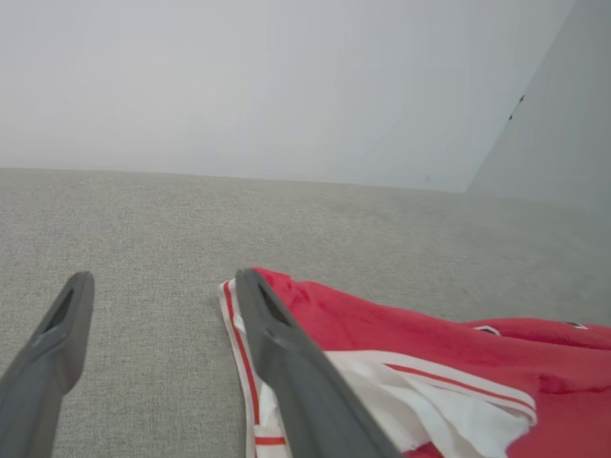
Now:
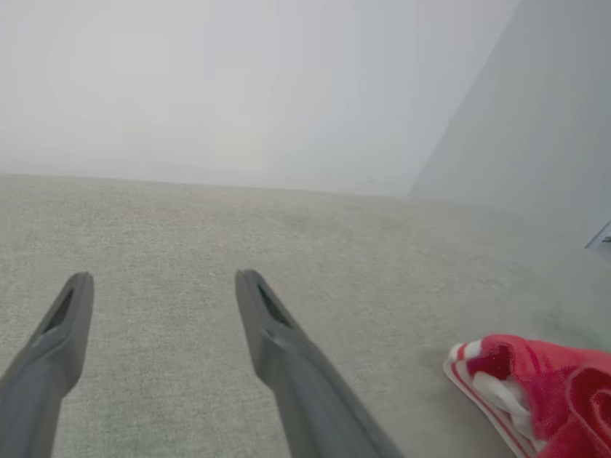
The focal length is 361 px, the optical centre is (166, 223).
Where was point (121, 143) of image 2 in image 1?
[189, 145]
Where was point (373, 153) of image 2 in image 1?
[428, 150]
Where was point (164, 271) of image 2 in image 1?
[226, 236]
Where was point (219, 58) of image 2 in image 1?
[275, 69]
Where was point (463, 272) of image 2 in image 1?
[491, 249]
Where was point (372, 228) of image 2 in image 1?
[409, 213]
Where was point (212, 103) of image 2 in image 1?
[269, 108]
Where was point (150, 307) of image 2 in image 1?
[216, 257]
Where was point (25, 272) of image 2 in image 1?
[127, 232]
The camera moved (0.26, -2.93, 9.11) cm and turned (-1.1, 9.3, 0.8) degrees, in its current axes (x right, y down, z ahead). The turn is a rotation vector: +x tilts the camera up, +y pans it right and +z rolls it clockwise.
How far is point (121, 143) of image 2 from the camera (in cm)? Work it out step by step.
In image 1: (189, 145)
Lens distortion: small
Corrected for the turn = (189, 145) rotated by (1.1, -9.3, -0.8) degrees = (129, 138)
Disparity in x = 129 - 121 = 8 px, too small to triangulate
Estimated depth ≈ 53.8 cm
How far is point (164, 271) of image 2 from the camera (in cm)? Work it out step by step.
In image 1: (226, 236)
Lens distortion: small
Corrected for the turn = (226, 236) rotated by (1.1, -9.3, -0.8) degrees = (167, 228)
Disparity in y = 228 - 271 = -43 px
Pixels from centre = 228 - 223 = 5 px
Depth = (focal length * move down - pixels from centre * move ahead) / disparity = (361 * (-2.93) - 5 * 9.11) / (-43) = (-1057.73 - 45.55) / (-43) = -1103.28 / (-43) = 25.7 cm
